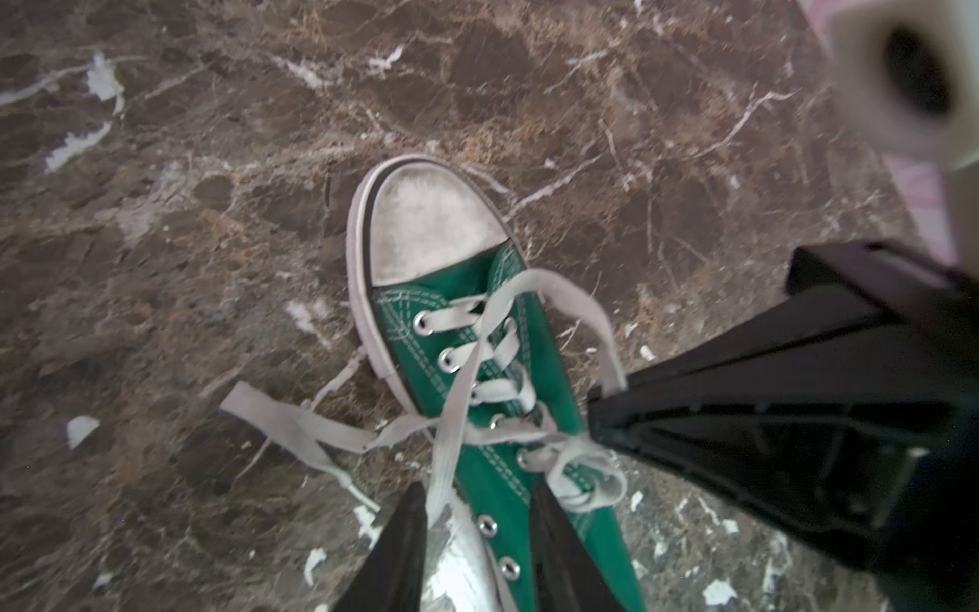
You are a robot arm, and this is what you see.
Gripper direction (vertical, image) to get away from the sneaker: down.
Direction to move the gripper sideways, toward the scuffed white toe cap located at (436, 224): left.
